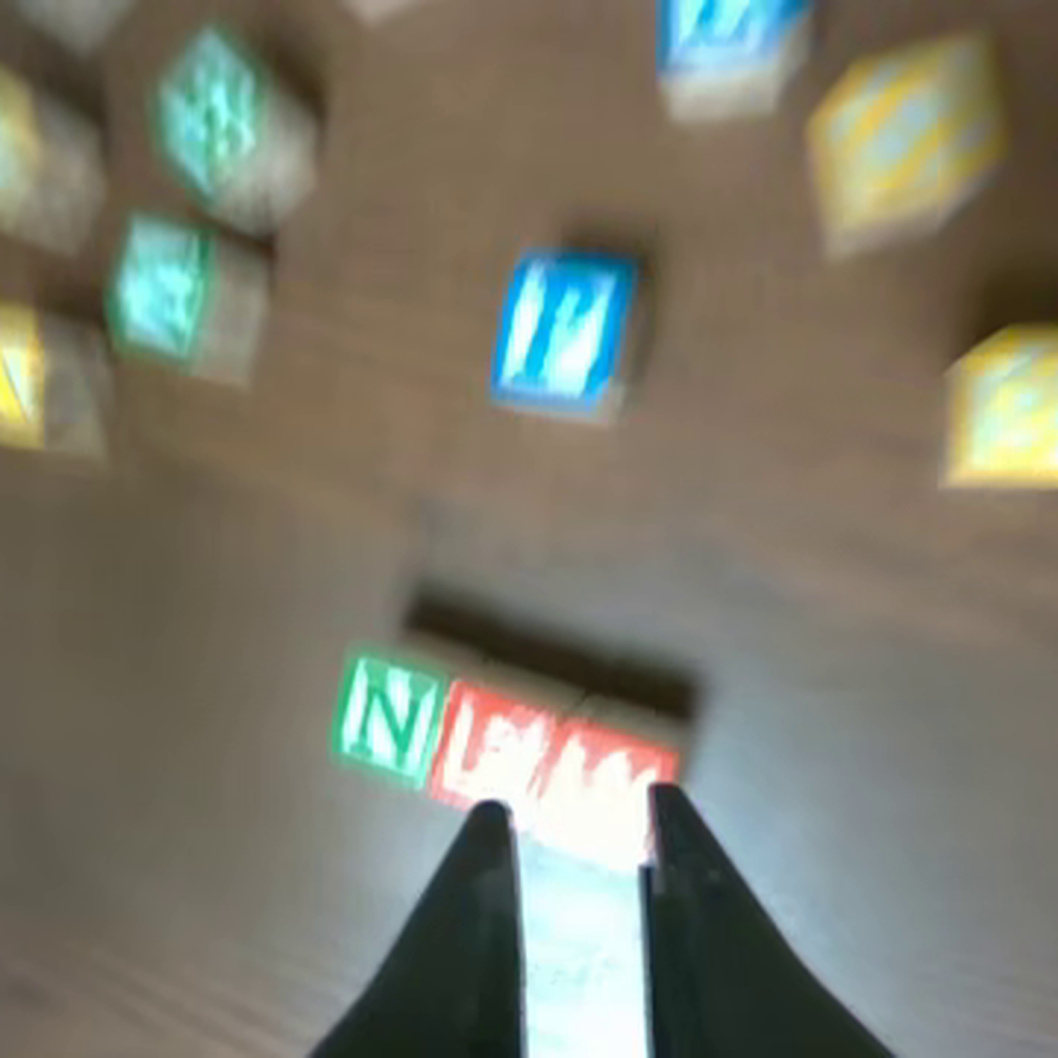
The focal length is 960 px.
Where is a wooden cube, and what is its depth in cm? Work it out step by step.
Location: (239, 130)
Opposite edges: (185, 181), (281, 86)
Apparent span = sqrt((281 - 185)^2 + (181 - 86)^2) = 135 px
Physical span: about 4.0 cm
Distance = focal length * physical span / apparent span = 960 * 4.0 / 135 = 28.4 cm
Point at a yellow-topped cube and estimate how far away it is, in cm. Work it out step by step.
Location: (1047, 401)
Opposite edges: (1044, 327), (1044, 486)
Apparent span = 486 - 327 = 159 px
Physical span: about 3.6 cm
Distance = focal length * physical span / apparent span = 960 * 3.6 / 159 = 21.7 cm
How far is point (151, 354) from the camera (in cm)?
31.0
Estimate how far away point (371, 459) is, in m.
0.290
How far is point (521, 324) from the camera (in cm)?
24.5
